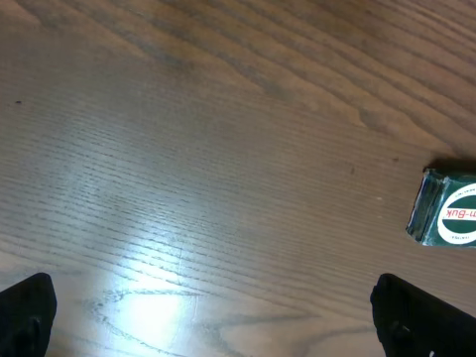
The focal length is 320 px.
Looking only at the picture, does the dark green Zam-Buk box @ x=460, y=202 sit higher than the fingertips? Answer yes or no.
yes

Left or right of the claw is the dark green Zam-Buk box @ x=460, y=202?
right

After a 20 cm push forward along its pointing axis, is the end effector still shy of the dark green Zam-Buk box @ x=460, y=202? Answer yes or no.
no

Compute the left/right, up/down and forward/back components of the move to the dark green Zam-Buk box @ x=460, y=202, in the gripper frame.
right by 20.3 cm, then down by 5.8 cm, then forward by 15.3 cm

